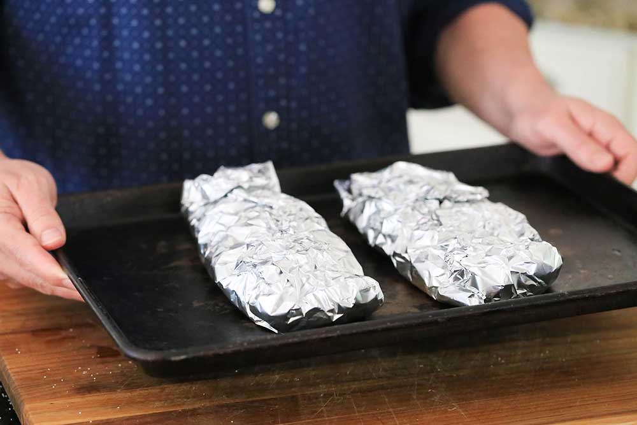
camera to the aluminum foil wrap at (449, 234) distance pls
[mm] 1105 mm.
Measure the aluminum foil wrap at (449, 234) to point (141, 241), straight line. [mm] 279 mm.
Which has the lower depth value, point (571, 336) or point (515, 115)? Point (571, 336).
Point (141, 241) — depth? [mm] 1166 mm.
Estimate the distance from the camera to point (254, 104). [mm] 1332 mm.
